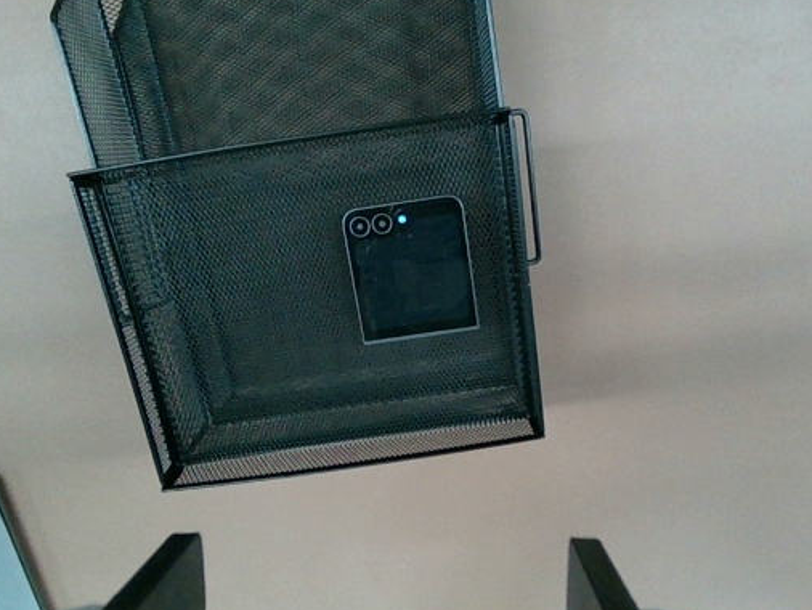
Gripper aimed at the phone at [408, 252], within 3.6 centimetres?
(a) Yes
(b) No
b
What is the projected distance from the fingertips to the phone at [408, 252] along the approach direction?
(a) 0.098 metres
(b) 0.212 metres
b
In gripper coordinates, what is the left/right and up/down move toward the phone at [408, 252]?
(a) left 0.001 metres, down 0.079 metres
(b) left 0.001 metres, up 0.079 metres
b
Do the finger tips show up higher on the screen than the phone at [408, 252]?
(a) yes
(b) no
b
